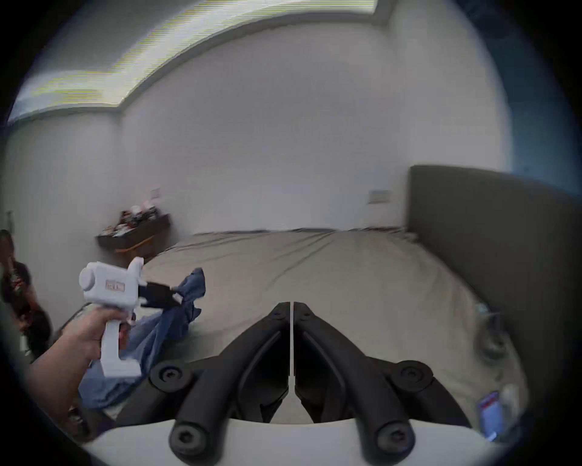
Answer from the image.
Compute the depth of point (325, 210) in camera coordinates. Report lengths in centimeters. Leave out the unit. 129.6
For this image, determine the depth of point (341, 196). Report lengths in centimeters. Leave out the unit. 123.9
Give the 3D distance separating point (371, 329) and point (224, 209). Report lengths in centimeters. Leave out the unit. 137.5
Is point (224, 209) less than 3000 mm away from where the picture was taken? yes
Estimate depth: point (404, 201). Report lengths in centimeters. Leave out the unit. 116.0
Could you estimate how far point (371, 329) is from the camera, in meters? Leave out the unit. 0.451
